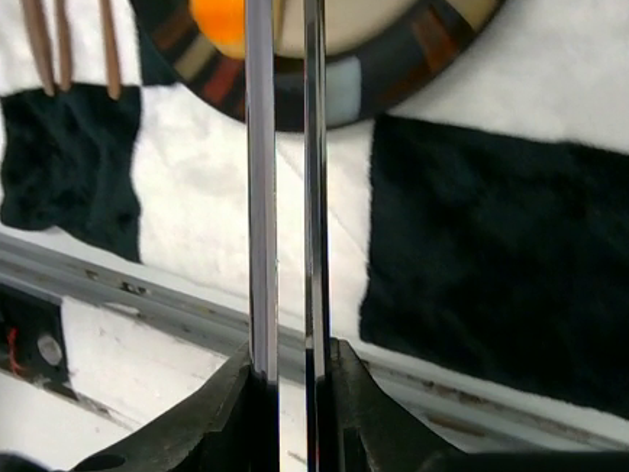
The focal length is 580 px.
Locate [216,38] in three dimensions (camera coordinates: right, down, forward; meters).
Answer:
(-0.043, -0.087, 0.261)

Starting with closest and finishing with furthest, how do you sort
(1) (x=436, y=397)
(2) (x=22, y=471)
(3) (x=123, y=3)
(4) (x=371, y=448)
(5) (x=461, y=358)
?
(2) (x=22, y=471)
(4) (x=371, y=448)
(5) (x=461, y=358)
(1) (x=436, y=397)
(3) (x=123, y=3)

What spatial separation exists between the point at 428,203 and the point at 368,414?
6.73 inches

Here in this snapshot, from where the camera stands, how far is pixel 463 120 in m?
0.24

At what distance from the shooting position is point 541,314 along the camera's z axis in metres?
0.23

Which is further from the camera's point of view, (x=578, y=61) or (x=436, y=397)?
(x=436, y=397)

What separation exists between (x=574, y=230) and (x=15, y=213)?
1.227 feet

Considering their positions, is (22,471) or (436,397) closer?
(22,471)

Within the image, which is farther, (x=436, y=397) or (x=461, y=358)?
(x=436, y=397)

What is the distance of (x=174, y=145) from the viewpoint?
1.075 ft

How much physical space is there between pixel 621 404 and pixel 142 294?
1.026 ft

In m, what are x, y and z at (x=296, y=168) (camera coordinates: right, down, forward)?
(-0.009, -0.033, 0.285)

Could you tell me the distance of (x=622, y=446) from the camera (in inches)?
9.28

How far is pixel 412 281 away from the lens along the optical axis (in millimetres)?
264

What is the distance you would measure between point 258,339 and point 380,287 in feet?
0.53

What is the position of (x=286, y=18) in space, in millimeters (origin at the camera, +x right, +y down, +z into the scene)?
(-13, -97, 262)

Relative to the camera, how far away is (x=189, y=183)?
1.078 feet

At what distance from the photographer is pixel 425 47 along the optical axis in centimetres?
22.1

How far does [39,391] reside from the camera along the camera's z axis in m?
0.55

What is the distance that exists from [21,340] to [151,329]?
0.18 meters

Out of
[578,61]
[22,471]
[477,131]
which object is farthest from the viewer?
[477,131]

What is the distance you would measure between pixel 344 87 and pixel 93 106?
191mm

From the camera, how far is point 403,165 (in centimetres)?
25.3
